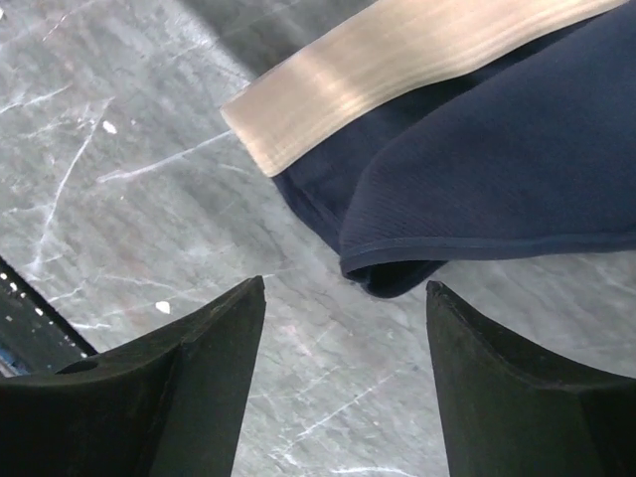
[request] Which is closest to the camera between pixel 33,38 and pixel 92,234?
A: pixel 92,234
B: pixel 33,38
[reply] B
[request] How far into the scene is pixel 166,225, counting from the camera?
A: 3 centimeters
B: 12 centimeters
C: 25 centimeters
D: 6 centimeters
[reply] C
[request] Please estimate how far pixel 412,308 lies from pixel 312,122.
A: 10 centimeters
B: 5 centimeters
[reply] A
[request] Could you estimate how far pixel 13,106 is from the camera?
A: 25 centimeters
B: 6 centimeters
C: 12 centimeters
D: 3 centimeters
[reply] A
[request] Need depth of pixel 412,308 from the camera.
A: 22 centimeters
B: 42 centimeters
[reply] A
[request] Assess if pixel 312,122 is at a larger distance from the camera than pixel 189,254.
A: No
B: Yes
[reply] A
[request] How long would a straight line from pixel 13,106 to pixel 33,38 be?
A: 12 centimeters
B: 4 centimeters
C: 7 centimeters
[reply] B
